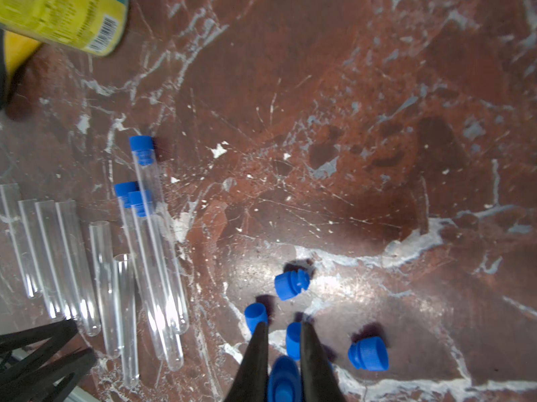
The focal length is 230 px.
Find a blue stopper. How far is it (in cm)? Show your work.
Location: (367, 352)
Edges: (348, 358), (387, 352)
Size in the image = sqrt((387 - 348)**2 + (358 - 352)**2) = 39 px
Physical size ~ 2.3 cm
Distance = focal length * physical size / size in the image = 230 * 2.3 / 39 = 13.6 cm
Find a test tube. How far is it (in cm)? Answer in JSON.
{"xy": [98, 228], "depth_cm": 23.2}
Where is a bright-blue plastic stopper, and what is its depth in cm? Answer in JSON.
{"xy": [255, 312], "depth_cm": 16.1}
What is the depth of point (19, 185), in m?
0.287
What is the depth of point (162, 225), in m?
0.195
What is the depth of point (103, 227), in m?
0.230
